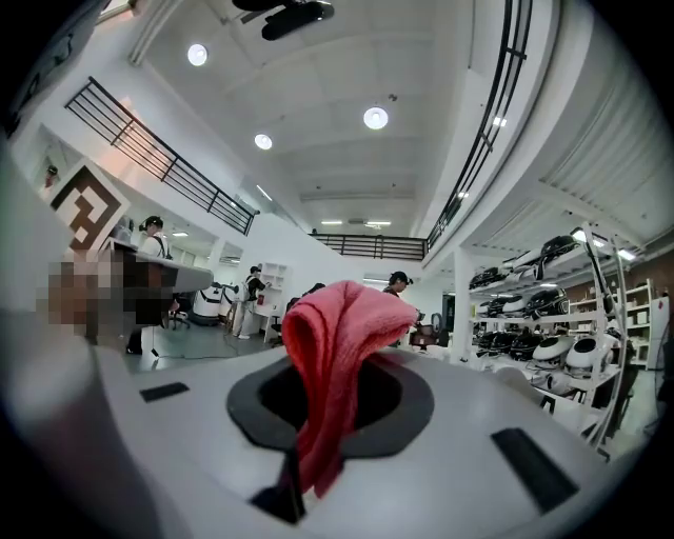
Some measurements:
Is distance camera to the surface at [301, 120] smaller than 20 ft? Return JSON.
Answer: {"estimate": true}
dist the surface at [360, 256] to the surface at [236, 316]? Use feet. Return JSON.
Answer: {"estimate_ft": 13.8}
How far into the scene is the surface at [236, 316], counting from the camera? Use feet. Return JSON.
Answer: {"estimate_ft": 10.9}
which is nearer, the surface at [455, 252] or the surface at [243, 313]
Return JSON.
Answer: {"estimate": "surface at [455, 252]"}
What's the camera depth reading for the surface at [360, 256]? Use feet. Return JSON.
Answer: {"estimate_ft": 18.0}
In this picture, how far from the camera is the surface at [216, 219]? Use feet. Return JSON.
Answer: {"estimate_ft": 12.4}
Is the surface at [248, 290] nearer than 20 ft to the camera or not? Return JSON.
Answer: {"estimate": true}
